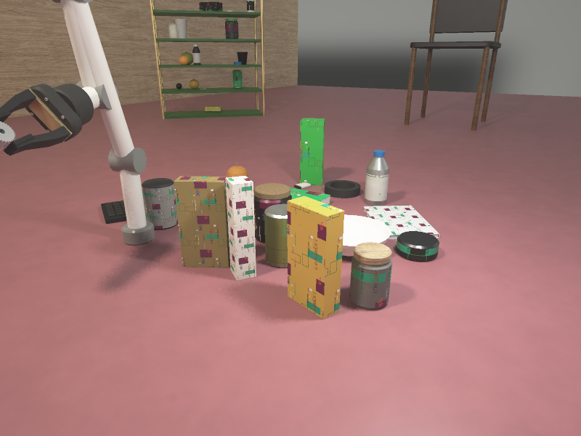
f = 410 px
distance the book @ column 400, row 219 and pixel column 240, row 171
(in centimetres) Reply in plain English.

Pixel column 240, row 171 lies at a distance from the book @ column 400, row 219 of about 52.4cm.

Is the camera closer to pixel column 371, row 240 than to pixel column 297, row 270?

No.

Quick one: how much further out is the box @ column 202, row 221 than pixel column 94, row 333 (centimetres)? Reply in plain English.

How much farther the box @ column 202, row 221 is than pixel column 94, row 333 from the camera: 16.0cm.

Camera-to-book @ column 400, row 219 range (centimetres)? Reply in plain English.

Measured from the camera, the book @ column 400, row 219 is 102.6cm away.

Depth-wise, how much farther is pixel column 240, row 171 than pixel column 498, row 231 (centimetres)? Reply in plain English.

The depth gap between pixel column 498, row 231 and the farther pixel column 240, row 171 is 30.0cm.

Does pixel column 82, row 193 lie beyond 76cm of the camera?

Yes.

